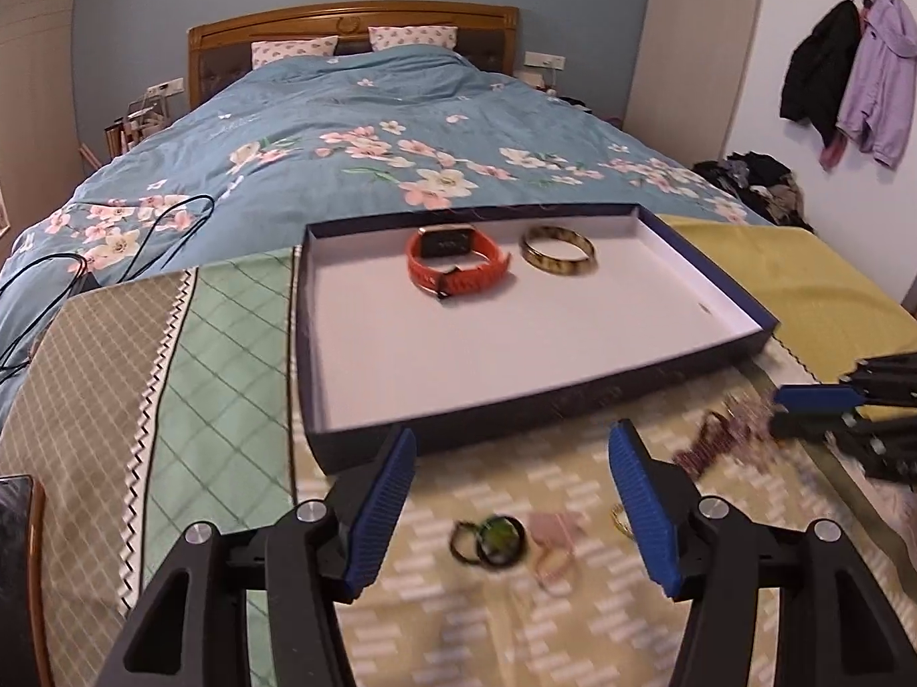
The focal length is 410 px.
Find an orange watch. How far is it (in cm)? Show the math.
Location: (434, 242)
Opposite edges: (408, 267), (509, 254)
Size in the image = sqrt((509 - 408)^2 + (267 - 254)^2) = 102 px
True size ≈ 7.1 cm
Distance = focal length * true size / size in the image = 410 * 7.1 / 102 = 28.5 cm
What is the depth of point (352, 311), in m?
0.25
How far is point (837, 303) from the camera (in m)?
0.35
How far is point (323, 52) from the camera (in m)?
1.50
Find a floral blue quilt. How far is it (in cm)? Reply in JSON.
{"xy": [312, 139], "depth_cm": 64.1}
